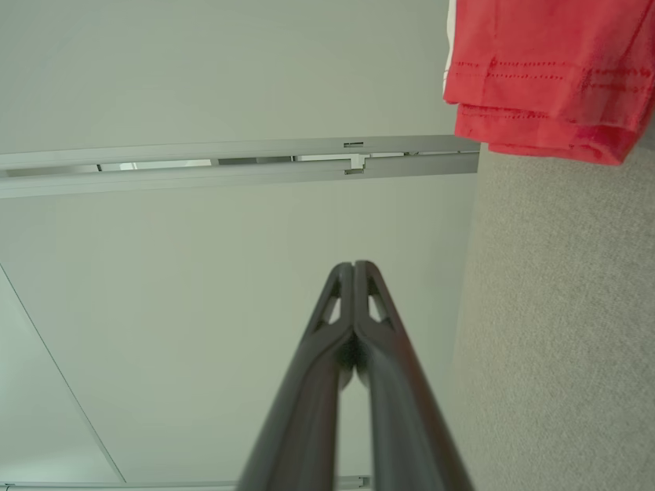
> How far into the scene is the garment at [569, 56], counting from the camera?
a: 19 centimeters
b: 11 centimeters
b
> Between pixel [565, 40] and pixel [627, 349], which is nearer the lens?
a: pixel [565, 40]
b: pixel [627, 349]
a
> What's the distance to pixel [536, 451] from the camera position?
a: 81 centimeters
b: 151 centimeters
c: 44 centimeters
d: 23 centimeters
d
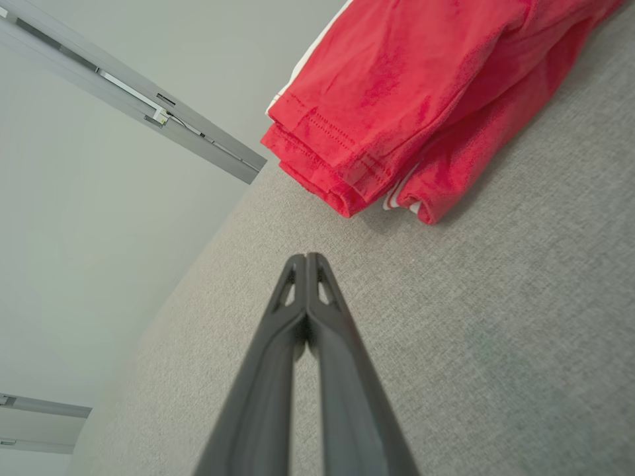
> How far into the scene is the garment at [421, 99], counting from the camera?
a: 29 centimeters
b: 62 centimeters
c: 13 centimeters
c
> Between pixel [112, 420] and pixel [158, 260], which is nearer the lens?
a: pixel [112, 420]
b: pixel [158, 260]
a
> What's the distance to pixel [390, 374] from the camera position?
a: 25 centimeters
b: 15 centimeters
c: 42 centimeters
b
